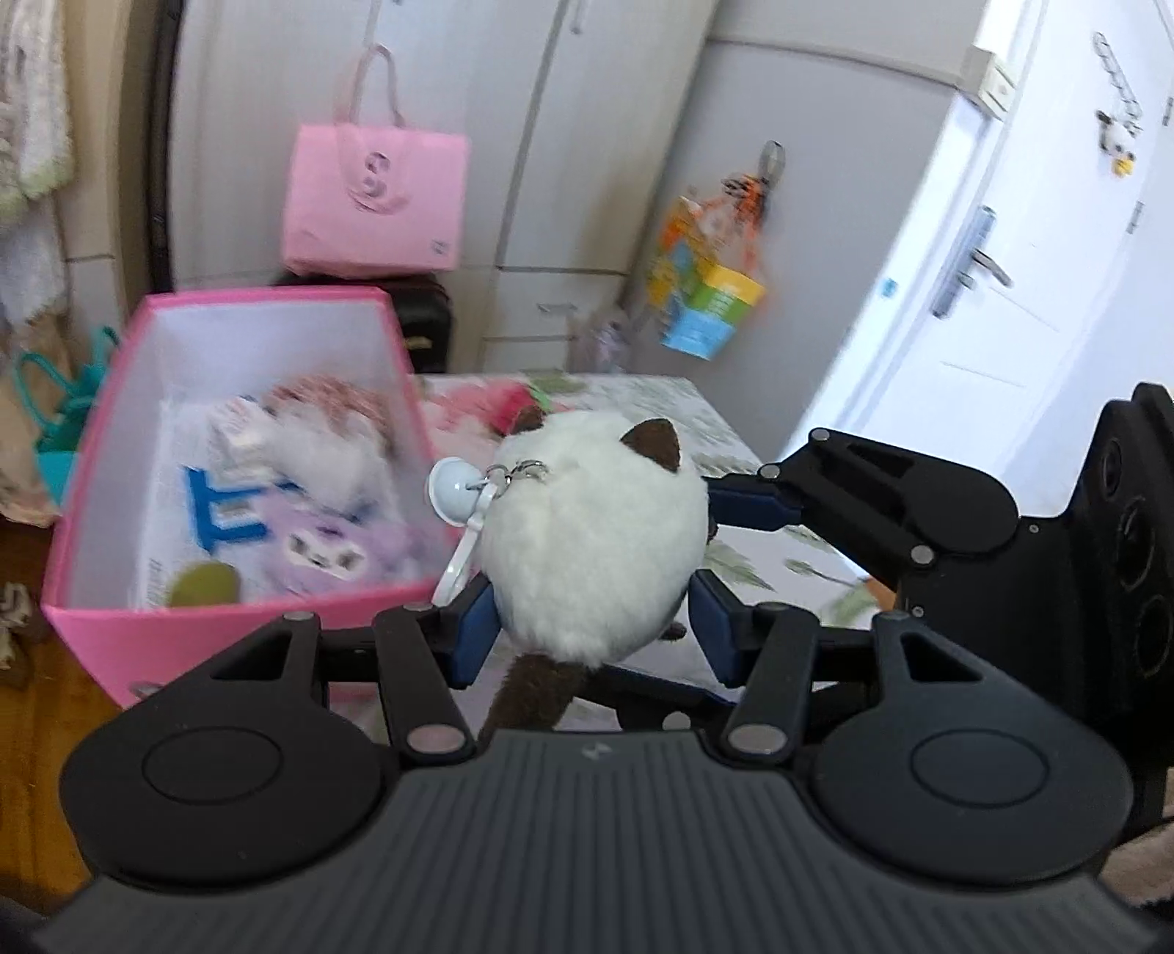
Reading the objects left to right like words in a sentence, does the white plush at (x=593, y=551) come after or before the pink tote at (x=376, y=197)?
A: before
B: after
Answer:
B
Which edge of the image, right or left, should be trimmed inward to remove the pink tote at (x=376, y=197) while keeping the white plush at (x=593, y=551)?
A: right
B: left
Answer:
B
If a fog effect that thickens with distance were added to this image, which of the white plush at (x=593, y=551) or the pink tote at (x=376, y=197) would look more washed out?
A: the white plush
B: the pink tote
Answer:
B
